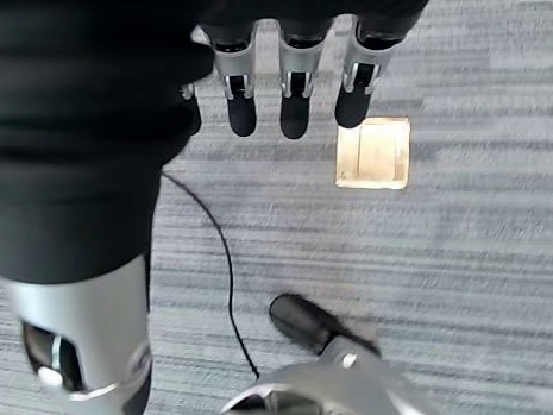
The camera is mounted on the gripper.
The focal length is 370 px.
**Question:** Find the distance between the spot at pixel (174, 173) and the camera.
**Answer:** 0.636m

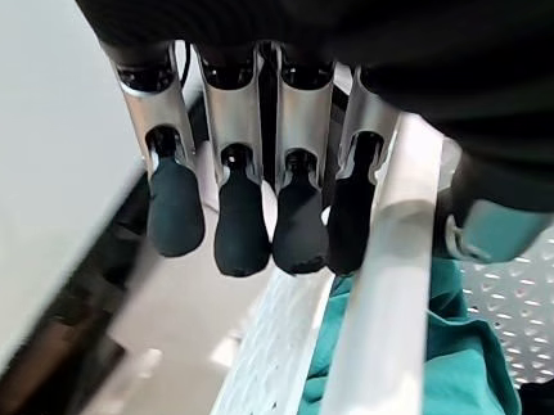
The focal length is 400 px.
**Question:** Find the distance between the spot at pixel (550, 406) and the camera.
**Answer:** 0.229m

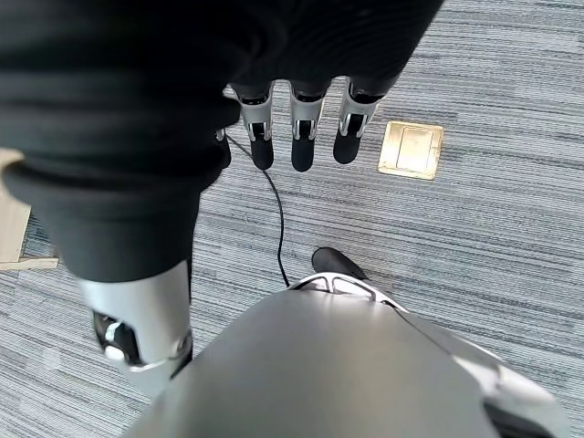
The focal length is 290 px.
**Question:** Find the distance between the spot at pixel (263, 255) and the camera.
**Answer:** 0.599m

